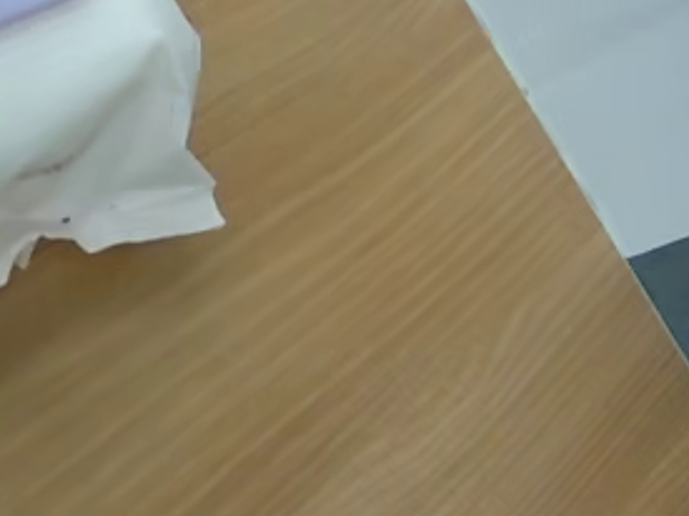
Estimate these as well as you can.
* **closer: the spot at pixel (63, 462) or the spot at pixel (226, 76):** spot at pixel (63, 462)
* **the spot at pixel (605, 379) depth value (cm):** 38
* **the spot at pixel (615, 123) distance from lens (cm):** 38
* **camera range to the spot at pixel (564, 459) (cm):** 36
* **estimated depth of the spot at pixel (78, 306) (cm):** 27
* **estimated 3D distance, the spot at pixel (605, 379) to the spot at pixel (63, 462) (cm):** 21
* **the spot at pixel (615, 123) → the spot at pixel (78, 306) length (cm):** 21
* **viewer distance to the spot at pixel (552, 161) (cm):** 39
